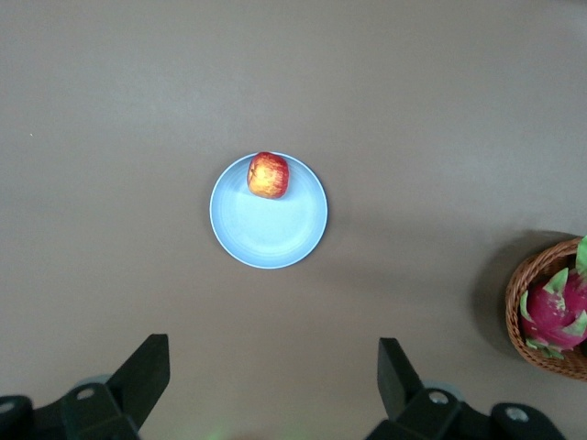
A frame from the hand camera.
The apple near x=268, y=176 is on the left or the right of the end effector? Left!
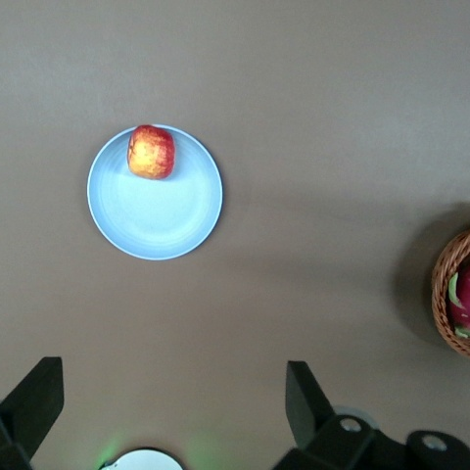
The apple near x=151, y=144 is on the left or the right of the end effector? Left!
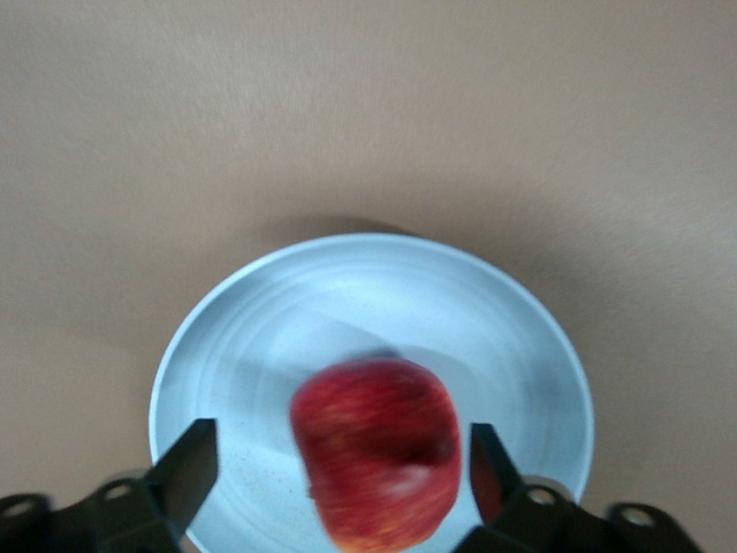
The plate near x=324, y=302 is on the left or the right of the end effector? Left!
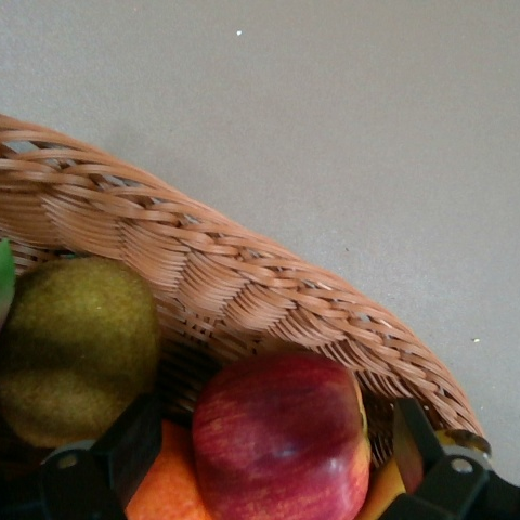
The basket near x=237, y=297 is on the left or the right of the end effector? Left!
